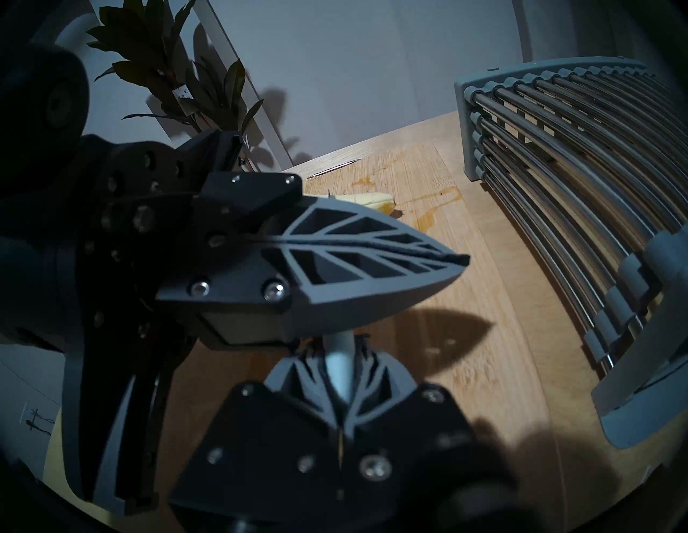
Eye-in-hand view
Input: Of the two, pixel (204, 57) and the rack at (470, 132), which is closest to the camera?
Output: The rack at (470, 132)
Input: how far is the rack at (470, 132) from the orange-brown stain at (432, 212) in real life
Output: Approx. 7.9 centimetres
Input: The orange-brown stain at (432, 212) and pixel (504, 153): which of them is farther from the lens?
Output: The orange-brown stain at (432, 212)
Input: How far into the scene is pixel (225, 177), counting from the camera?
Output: Approx. 8.5 centimetres
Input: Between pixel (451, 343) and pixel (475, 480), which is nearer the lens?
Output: Pixel (475, 480)
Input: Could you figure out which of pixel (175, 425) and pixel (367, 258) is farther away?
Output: Pixel (175, 425)
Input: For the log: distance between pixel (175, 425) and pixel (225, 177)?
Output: Approx. 16.6 centimetres
